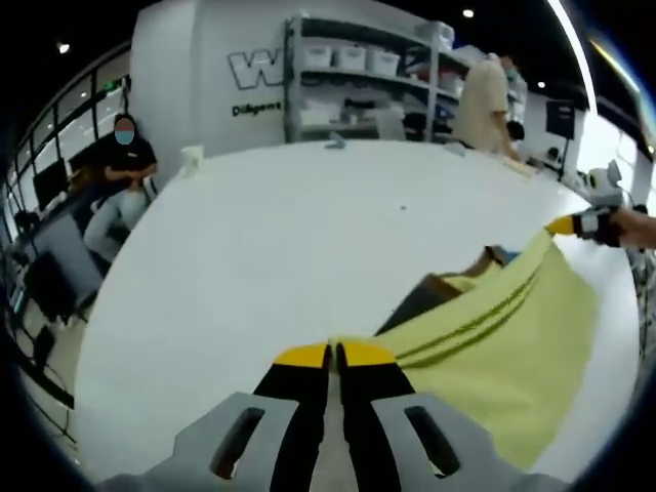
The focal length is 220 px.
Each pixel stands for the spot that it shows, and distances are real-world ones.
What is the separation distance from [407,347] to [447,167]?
0.642 metres

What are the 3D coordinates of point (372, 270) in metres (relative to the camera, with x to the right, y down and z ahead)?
(0.042, 0.024, 0.227)

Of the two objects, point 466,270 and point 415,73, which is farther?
point 415,73

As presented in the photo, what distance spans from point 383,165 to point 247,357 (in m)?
0.532

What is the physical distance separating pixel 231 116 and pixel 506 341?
2.535 meters

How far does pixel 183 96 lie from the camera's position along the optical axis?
1330mm

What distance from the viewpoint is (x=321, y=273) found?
22.3 cm

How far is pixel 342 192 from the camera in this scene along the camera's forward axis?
1.258ft

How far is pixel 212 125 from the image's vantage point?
1.776 m

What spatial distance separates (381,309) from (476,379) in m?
0.104

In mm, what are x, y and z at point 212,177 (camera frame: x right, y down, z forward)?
(-304, -176, 476)

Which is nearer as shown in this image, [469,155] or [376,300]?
[376,300]

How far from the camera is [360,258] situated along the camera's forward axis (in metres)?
0.240

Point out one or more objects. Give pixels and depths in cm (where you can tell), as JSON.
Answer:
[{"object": "seated person", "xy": [121, 174]}, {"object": "shelves", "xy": [359, 92], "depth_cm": 213.7}, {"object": "white table", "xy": [287, 236], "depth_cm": 27.4}, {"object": "small cup", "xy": [191, 156], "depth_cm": 46.8}, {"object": "pale yellow garment", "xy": [502, 338], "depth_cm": 12.6}, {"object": "standing person", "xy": [484, 97], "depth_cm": 96.8}]

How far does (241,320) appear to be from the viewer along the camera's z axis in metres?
0.173

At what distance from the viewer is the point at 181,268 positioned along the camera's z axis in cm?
22.2

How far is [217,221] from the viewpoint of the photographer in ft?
0.998

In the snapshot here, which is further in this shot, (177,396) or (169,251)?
(169,251)
